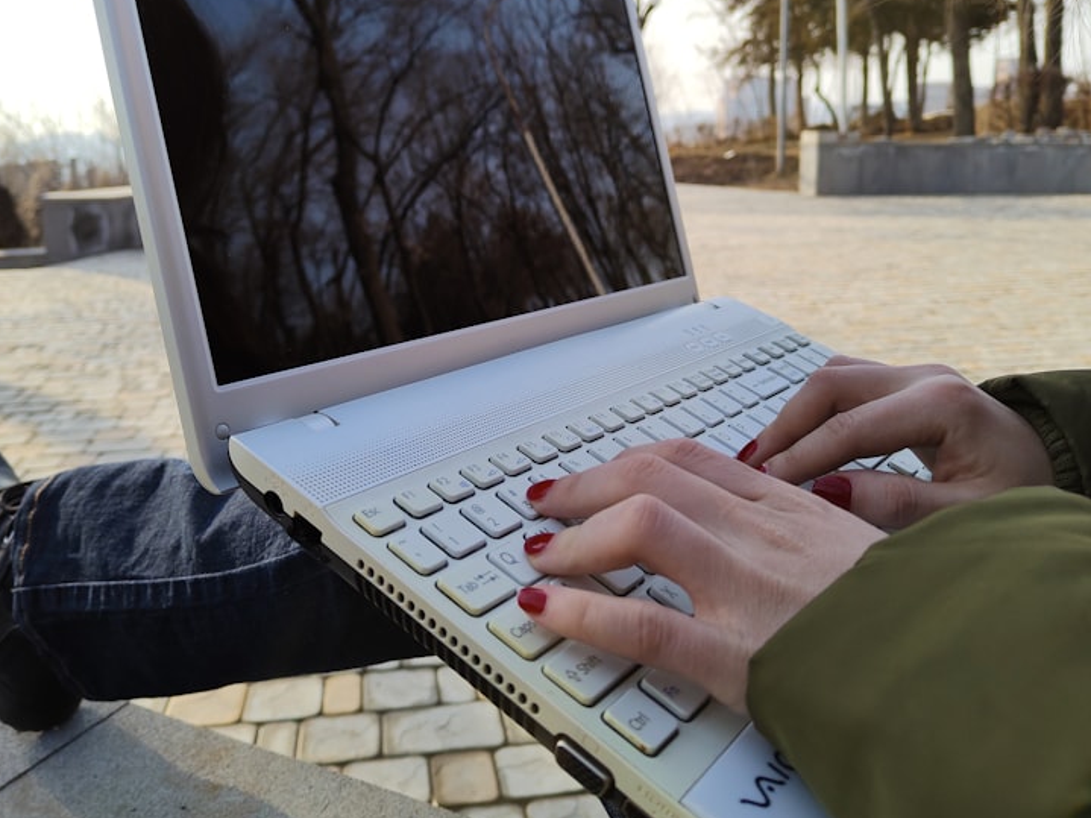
What's the camera's distance to pixel (x=225, y=578) (centimeters)? A rough figure will do.
65 centimeters

From where this photo was taken, how far away is the laptop keyboard (centimeters)? A rough figure will do.
49 centimeters

Tell me the distance between the laptop keyboard at (x=499, y=519) and the paving stone at (x=442, y=729). [centimeters] A rough figure will do.
64 centimeters

What's the depth to the paving stone at (x=442, y=729) (centimeters)? A rough figure will do.
105 centimeters

How far are pixel (x=178, y=626) and pixel (x=267, y=12) from each other (centimeters)? A rough figure will do.
35 centimeters

Is pixel (x=459, y=181) or pixel (x=267, y=12) the nearer one?
Pixel (x=267, y=12)

